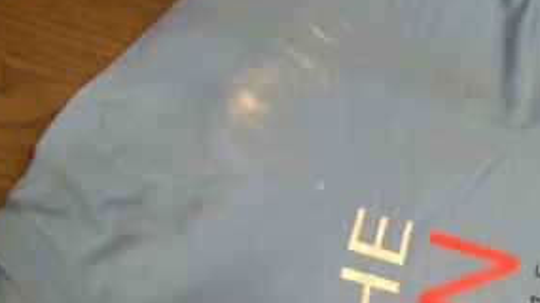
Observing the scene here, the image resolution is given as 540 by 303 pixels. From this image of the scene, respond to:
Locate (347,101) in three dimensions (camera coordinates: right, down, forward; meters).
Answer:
(0.041, -0.026, 0.322)

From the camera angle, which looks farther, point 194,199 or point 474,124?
point 474,124

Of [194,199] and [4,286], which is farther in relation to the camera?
[194,199]

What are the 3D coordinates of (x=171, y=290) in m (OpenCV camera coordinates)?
(-0.045, 0.064, 0.283)

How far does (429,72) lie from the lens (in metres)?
0.338

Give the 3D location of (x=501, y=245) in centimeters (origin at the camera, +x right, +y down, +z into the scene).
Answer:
(12.8, 5.2, 32.9)

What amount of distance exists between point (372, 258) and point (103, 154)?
14.0 centimetres

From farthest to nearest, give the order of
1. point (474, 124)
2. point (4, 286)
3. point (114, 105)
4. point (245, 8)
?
point (474, 124), point (245, 8), point (114, 105), point (4, 286)

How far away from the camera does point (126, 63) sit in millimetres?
297

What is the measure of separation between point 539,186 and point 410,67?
0.102m

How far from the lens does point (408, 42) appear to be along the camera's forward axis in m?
0.338

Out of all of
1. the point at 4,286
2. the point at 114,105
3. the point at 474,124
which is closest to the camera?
the point at 4,286

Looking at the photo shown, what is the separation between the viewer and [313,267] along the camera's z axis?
301 mm

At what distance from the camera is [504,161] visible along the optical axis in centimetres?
34.0

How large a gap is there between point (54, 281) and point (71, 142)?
6.2cm

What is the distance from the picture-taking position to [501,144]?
341 millimetres

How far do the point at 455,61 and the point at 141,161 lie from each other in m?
0.180

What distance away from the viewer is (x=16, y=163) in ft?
0.917

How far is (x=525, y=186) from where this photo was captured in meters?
0.340

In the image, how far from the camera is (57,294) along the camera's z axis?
271 millimetres

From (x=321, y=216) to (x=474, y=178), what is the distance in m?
0.093

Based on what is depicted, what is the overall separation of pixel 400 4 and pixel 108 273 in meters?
0.207
